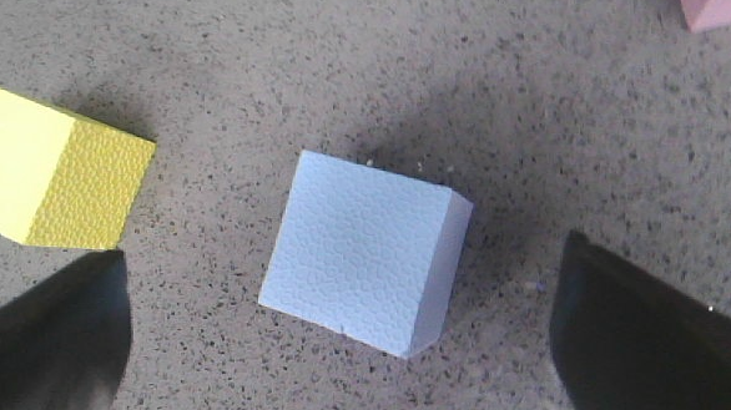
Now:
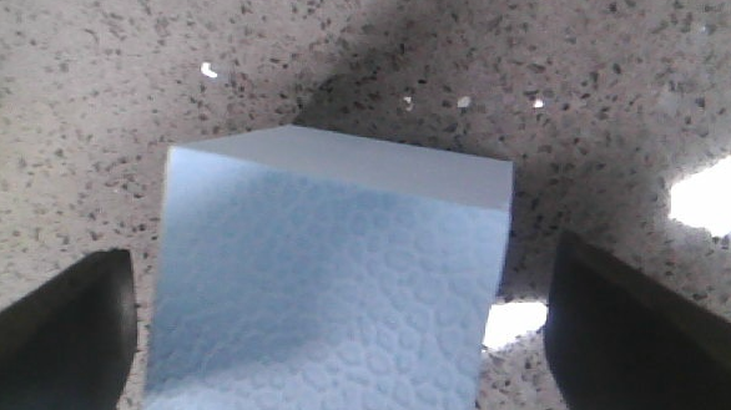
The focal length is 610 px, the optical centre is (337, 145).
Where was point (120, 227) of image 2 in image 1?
[238, 224]
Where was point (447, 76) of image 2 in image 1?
[442, 154]
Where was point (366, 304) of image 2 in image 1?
[383, 227]
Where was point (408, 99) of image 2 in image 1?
[420, 164]
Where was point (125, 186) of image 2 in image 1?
[246, 199]
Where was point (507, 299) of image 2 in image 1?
[464, 284]
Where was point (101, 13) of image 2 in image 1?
[253, 100]
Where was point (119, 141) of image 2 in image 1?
[248, 173]
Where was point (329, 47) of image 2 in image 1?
[379, 132]
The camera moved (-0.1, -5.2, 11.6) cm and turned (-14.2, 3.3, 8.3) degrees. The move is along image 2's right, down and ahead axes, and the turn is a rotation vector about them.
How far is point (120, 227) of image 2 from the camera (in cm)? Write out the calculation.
In image 1: (238, 224)
Lens distortion: small
Corrected for the turn = (238, 224) rotated by (14.2, -3.3, -8.3) degrees = (204, 89)
Shift in y = 89 - 227 = -138 px
Pixels from centre = 89 - 145 = -56 px
Depth = (focal length * move down - pixels from centre * move ahead) / shift = (610 * (-5.2) - (-56) * 11.6) / (-138) = (-3172 - (-649.6)) / (-138) = -2522.4 / (-138) = 18.3 cm
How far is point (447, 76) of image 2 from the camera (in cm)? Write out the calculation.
In image 1: (442, 154)
Lens distortion: small
Corrected for the turn = (442, 154) rotated by (14.2, -3.3, -8.3) degrees = (398, -12)
Shift in y = -12 - 76 = -88 px
Pixels from centre = -12 - 145 = -157 px
Depth = (focal length * move down - pixels from centre * move ahead) / shift = (610 * (-5.2) - (-157) * 11.6) / (-88) = (-3172 - (-1821.2)) / (-88) = -1350.8 / (-88) = 15.3 cm
